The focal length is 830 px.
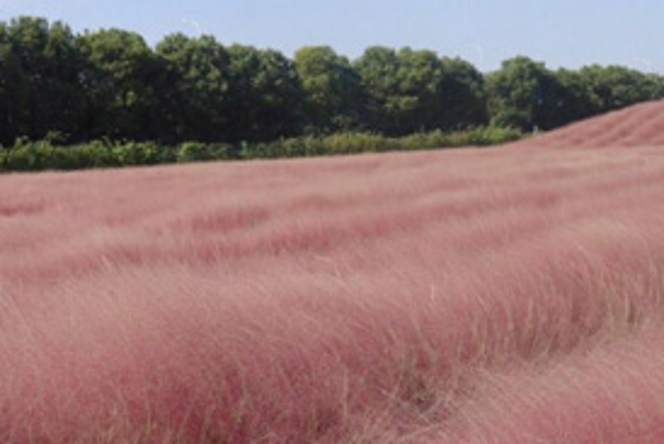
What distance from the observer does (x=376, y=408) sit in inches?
115

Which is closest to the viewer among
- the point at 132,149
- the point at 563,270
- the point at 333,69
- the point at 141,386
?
the point at 141,386

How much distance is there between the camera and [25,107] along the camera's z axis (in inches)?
1635

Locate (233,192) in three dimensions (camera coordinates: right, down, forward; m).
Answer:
(-1.20, -0.36, 10.41)

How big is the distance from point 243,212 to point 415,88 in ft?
198

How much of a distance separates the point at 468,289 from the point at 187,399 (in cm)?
159

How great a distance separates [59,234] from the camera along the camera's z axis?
719cm

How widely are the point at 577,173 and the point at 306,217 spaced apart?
6861mm

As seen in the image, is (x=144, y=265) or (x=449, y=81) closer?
(x=144, y=265)

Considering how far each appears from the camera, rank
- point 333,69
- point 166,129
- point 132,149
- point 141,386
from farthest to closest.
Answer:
1. point 333,69
2. point 166,129
3. point 132,149
4. point 141,386

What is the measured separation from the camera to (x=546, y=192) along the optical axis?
9244 mm

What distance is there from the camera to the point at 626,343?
10.5ft

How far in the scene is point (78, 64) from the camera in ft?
148

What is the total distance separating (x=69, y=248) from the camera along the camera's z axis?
591cm

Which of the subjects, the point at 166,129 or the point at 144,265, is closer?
the point at 144,265

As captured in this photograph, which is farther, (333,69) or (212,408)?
(333,69)

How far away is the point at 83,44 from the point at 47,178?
3115 cm

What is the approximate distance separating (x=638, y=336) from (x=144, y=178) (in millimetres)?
13677

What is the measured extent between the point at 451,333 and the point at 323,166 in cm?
1604

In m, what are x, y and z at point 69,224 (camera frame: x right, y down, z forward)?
(-2.39, 0.02, 7.82)

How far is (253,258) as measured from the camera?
5733mm

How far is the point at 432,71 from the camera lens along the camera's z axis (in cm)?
6757

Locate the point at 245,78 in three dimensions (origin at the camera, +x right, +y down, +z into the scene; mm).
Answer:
(-5225, -8842, 51733)
